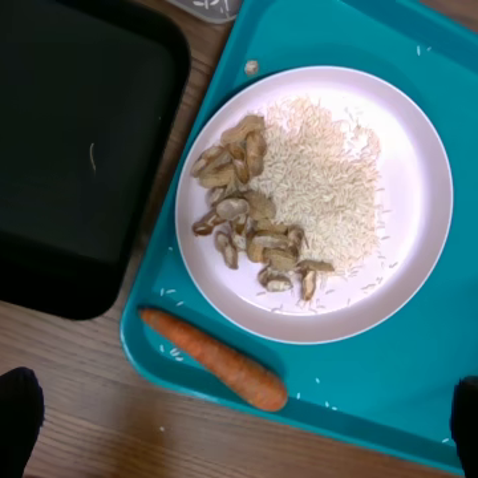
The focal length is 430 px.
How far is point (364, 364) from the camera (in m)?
0.344
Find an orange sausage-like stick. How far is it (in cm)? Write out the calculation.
Position in the image: (251, 380)
Edges: (140, 308), (284, 404)
Apparent span = sqrt((284 - 140)^2 + (404 - 308)^2) = 173 px
Actual span ≈ 12.6 cm
Depth = focal length * actual span / apparent span = 430 * 12.6 / 173 = 31.3 cm
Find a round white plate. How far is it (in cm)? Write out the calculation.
Position in the image: (357, 300)
Edges: (175, 205), (452, 205)
Apparent span = 452 - 175 = 277 px
Actual span ≈ 18.7 cm
Depth = focal length * actual span / apparent span = 430 * 18.7 / 277 = 29.0 cm
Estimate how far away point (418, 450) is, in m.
0.365
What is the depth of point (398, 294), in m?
0.316
